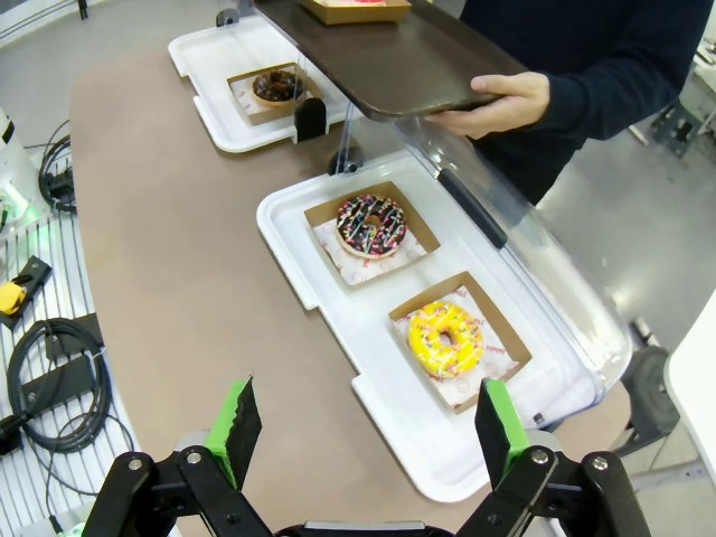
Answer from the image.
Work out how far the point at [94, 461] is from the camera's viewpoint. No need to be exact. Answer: 48 centimetres
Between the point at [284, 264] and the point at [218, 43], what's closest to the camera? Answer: The point at [284, 264]
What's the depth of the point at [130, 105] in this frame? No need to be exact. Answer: 66 centimetres
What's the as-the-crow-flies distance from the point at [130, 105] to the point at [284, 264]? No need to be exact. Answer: 51 centimetres
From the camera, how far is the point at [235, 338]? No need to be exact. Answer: 47 centimetres
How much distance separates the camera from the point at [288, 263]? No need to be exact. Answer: 50 centimetres
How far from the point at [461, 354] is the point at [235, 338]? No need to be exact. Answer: 27 centimetres
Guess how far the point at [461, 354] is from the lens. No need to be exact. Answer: 45 centimetres
